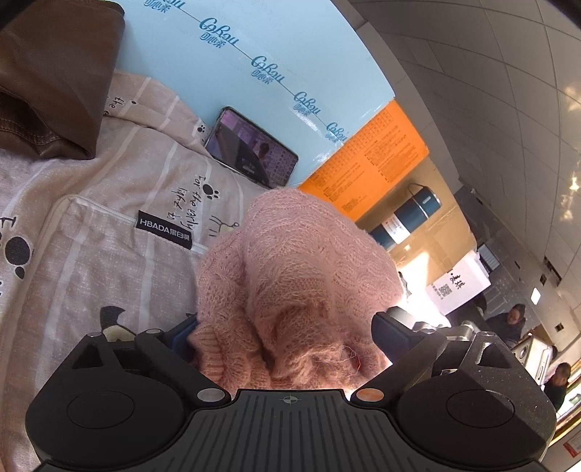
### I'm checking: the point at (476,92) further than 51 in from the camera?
yes

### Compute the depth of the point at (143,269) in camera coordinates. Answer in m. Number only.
0.145

